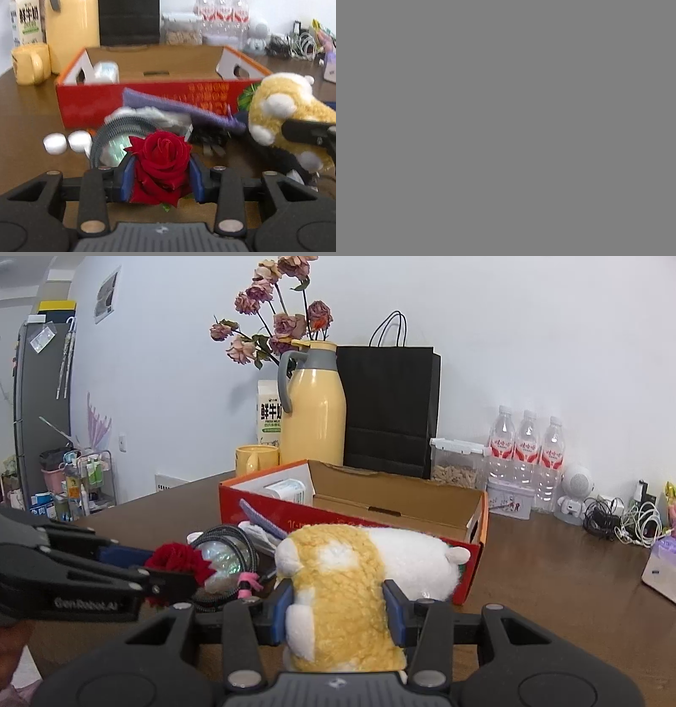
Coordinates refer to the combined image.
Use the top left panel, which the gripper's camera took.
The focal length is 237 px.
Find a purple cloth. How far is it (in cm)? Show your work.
Position in the image: (164, 107)
Edge pixels: (122, 97), (244, 124)
Size in pixels = √((244 − 122)² + (124 − 97)²) = 125 px
True size ≈ 14.1 cm
Depth = focal length × true size ÷ size in pixels = 237 × 14.1 ÷ 125 = 26.7 cm
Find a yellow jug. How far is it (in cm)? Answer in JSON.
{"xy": [70, 15], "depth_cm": 48.8}
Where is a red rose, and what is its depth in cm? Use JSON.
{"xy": [161, 167], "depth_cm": 13.0}
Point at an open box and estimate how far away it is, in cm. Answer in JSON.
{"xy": [89, 97], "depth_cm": 30.4}
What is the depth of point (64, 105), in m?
0.306
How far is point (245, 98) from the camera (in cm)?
34.0
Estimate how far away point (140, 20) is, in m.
0.653
